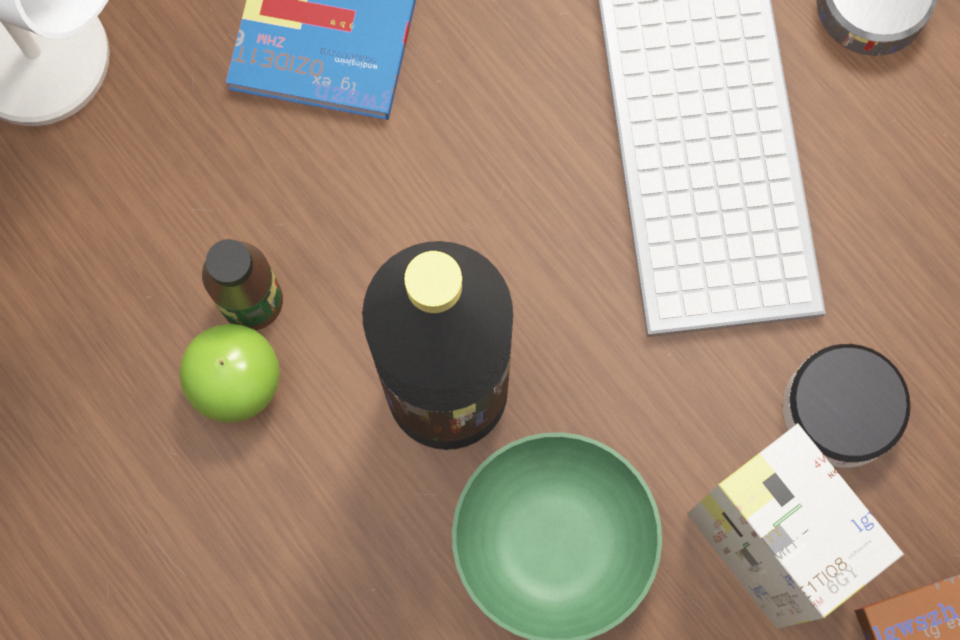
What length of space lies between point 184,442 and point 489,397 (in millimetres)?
260

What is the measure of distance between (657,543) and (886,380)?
0.655 ft

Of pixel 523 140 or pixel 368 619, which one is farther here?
pixel 523 140

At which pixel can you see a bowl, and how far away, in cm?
(556,537), 110.2 cm

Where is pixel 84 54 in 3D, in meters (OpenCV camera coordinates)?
(-0.299, -0.201, 1.178)

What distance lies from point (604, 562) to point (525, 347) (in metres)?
0.17

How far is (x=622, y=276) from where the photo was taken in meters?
1.15

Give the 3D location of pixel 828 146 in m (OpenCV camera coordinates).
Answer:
(0.263, -0.131, 1.174)

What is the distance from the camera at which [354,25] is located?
118.2 cm

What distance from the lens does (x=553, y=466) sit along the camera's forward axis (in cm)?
110.6

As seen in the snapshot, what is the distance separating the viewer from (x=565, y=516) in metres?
1.10

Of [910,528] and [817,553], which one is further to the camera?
[910,528]

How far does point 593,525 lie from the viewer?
110.4 centimetres

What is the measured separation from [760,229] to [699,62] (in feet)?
0.45

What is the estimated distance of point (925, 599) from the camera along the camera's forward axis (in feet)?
3.50

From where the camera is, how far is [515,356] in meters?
1.14

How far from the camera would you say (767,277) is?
1.13m

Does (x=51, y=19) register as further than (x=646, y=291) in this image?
No
